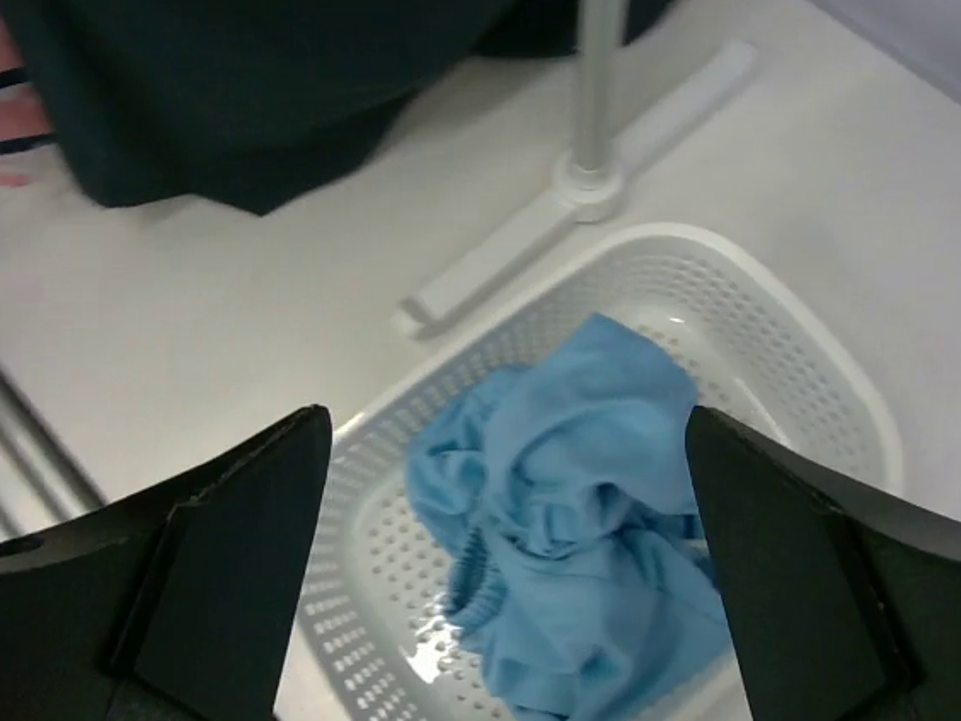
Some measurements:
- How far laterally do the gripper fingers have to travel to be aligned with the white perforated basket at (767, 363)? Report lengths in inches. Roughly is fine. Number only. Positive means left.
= -7
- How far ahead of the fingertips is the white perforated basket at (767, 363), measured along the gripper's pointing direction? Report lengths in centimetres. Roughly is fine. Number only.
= 20
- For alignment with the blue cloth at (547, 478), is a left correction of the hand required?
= no
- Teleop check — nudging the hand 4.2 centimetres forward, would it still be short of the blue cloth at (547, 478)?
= yes
